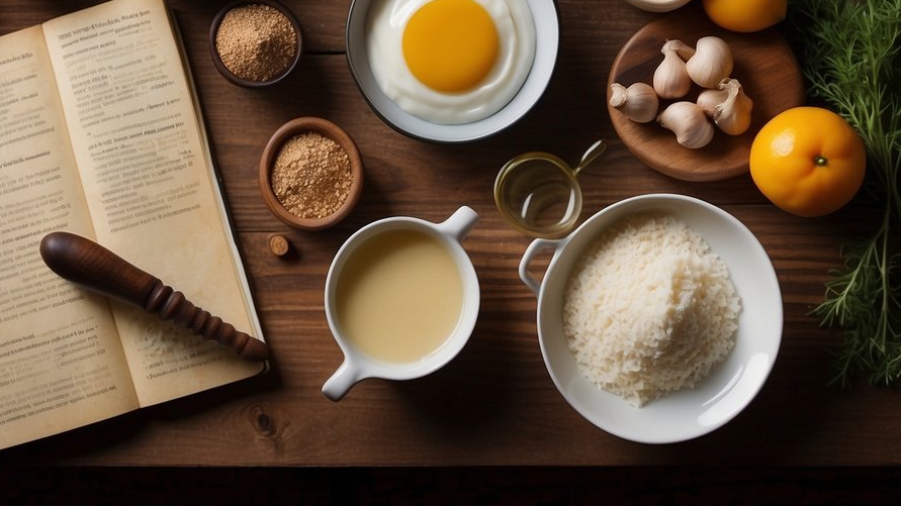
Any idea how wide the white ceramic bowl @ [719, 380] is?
My estimate is 5.6 inches.
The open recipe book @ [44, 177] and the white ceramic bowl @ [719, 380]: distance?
Somewhere around 16.3 inches.
